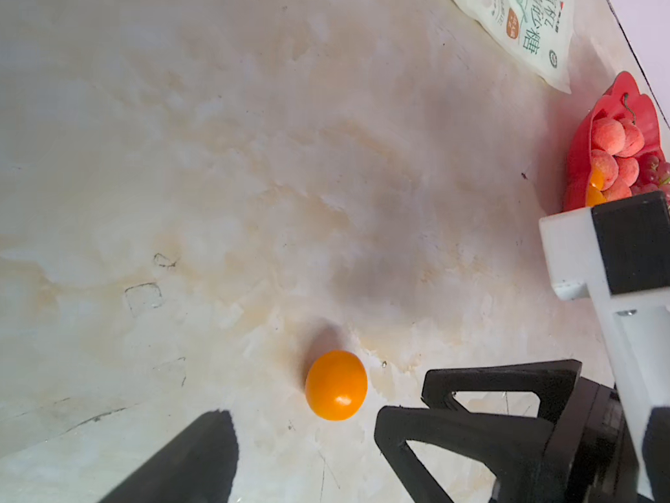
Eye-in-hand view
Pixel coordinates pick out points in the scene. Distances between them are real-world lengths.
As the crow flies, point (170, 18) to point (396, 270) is 7 inches.
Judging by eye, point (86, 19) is 7 inches from the camera.
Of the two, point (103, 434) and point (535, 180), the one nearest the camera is point (103, 434).
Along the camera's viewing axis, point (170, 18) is 8 inches out.
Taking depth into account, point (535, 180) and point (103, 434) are 14 inches apart.
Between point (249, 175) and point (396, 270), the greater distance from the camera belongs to point (396, 270).
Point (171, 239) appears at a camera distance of 8 inches.
